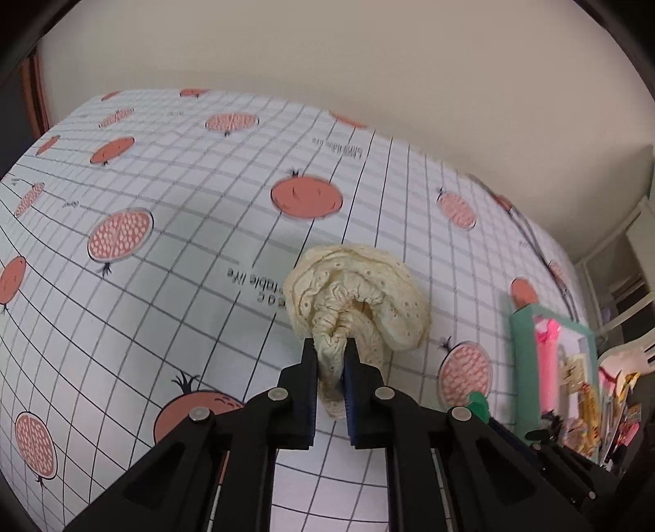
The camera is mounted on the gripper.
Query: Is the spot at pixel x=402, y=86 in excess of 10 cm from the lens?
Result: Yes
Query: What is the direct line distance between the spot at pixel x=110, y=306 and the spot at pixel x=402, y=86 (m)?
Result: 0.469
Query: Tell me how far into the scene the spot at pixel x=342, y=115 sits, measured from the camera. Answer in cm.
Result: 33.3
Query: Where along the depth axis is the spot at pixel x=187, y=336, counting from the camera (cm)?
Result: 14.4
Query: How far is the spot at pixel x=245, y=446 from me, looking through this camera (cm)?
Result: 5.3
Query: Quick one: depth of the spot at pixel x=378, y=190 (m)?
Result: 0.261
